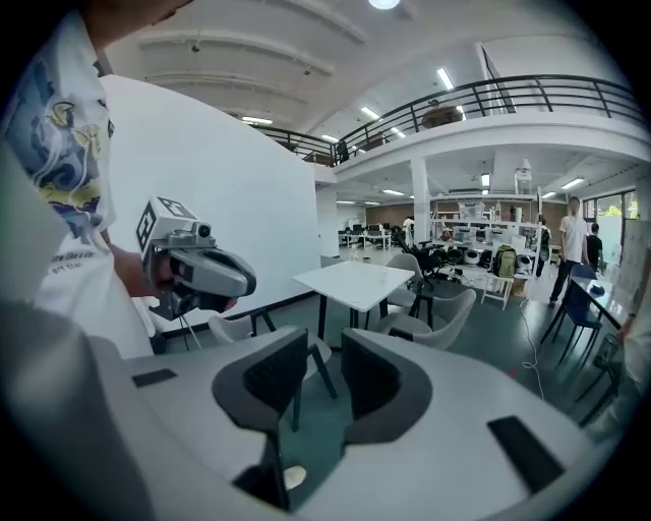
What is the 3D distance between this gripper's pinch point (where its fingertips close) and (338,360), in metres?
1.416

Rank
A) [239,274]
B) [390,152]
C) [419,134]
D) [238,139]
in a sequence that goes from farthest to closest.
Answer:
[390,152], [419,134], [238,139], [239,274]

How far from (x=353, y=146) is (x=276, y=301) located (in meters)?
4.572

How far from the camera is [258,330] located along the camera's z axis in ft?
5.594

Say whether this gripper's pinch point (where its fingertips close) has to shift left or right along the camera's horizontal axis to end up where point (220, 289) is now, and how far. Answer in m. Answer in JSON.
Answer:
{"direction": "left", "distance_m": 0.097}

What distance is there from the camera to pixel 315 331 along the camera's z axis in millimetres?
1662

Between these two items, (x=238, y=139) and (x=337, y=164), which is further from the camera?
(x=337, y=164)

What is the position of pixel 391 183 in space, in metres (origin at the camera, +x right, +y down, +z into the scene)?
(2.383, -2.660, 4.914)

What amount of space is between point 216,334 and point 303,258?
1.848 metres

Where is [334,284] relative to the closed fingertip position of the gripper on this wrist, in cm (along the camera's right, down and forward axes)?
(7.3, 12.1, 90.4)

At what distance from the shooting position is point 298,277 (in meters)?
1.201

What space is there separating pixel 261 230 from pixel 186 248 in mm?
1840

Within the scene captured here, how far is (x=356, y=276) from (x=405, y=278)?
353 millimetres

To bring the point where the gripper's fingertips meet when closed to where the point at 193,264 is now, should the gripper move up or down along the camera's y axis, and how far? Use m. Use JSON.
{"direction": "up", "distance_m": 0.047}

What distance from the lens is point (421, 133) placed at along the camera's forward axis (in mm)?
2091

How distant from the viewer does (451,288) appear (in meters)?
2.211

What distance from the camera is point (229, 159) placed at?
1.458m

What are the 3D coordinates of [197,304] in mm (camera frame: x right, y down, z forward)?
(-178, 66, 176)

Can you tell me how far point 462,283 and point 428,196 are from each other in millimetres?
1811

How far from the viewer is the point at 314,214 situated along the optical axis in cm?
237.8

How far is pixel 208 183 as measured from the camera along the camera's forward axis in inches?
53.26

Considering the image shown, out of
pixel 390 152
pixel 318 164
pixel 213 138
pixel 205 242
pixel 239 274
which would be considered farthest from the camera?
pixel 318 164

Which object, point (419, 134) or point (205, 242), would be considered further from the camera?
point (419, 134)

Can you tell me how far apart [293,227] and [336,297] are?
1.561 meters

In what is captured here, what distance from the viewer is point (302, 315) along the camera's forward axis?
198.1 cm

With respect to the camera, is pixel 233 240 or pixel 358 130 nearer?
pixel 233 240

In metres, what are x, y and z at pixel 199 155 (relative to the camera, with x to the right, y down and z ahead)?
(-1.370, -1.137, 1.224)
